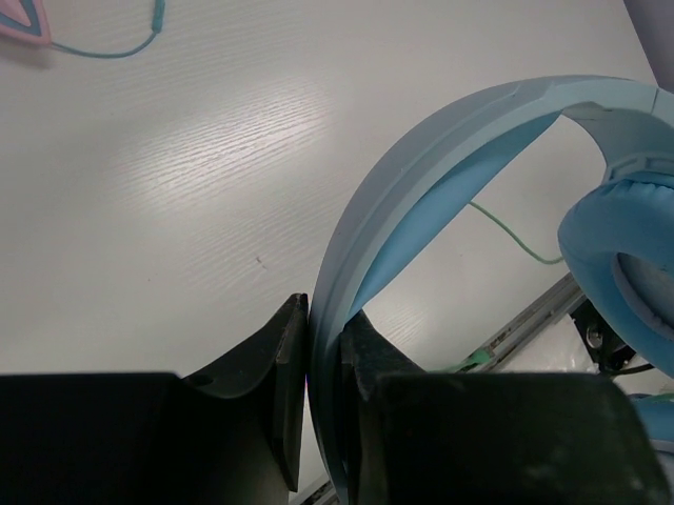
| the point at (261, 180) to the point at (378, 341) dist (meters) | 0.287 |
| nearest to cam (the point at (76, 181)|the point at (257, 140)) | point at (76, 181) |
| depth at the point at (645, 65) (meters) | 0.616 |
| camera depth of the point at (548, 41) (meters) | 0.533 |
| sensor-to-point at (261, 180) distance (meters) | 0.361 |
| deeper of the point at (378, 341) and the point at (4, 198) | point at (4, 198) |
